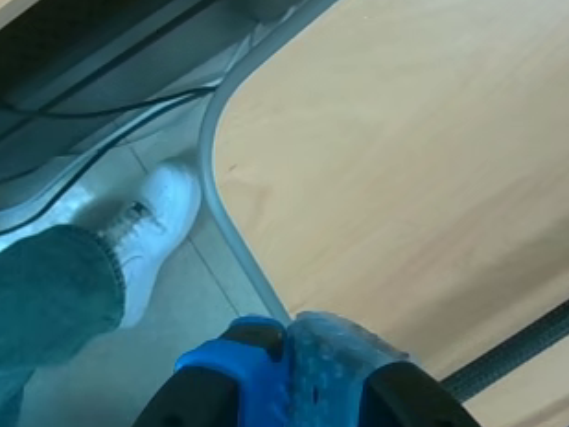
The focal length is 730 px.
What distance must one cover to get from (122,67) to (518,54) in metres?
0.361

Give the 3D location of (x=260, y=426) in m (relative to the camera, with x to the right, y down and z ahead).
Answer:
(-0.004, 0.034, 0.113)

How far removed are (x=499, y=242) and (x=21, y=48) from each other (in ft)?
1.092

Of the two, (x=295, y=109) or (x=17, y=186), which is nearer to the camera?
(x=295, y=109)

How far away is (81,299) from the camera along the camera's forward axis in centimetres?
94.7

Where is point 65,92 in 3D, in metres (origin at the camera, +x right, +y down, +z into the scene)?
(-0.172, -0.094, 0.572)

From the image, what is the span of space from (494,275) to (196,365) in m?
0.272

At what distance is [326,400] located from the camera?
0.368 feet

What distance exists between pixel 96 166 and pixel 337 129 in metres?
0.826

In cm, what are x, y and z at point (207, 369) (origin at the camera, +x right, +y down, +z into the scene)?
(-1.1, 2.3, 10.3)

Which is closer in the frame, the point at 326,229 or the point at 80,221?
the point at 326,229

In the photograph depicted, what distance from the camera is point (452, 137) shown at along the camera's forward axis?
34.3 cm

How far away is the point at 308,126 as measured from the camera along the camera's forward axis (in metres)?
0.343

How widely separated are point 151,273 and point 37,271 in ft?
0.662

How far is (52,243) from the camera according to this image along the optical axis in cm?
97.9

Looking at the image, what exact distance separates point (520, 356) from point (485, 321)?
0.085 ft

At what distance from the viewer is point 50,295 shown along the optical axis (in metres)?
0.901

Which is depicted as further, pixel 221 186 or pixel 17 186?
pixel 17 186

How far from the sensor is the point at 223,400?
3.74 inches

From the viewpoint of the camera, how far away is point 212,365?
0.104m

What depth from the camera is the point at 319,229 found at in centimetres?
35.0
